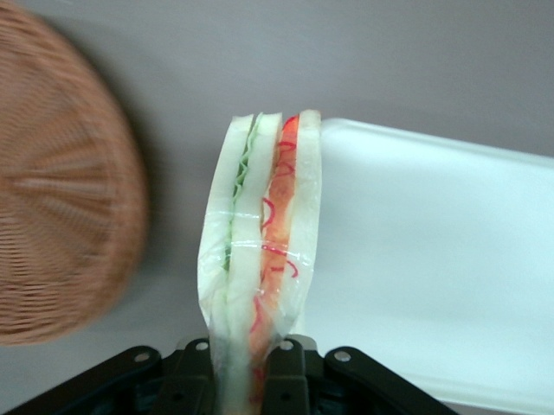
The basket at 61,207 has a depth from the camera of thirty centimetres.
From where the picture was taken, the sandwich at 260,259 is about thirteen centimetres away.
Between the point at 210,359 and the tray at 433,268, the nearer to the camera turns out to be the point at 210,359.
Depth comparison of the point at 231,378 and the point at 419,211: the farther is the point at 419,211.
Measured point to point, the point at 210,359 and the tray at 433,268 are twenty-seven centimetres apart.
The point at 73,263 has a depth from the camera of thirty-one centimetres.
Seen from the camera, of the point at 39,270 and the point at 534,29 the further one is the point at 39,270.
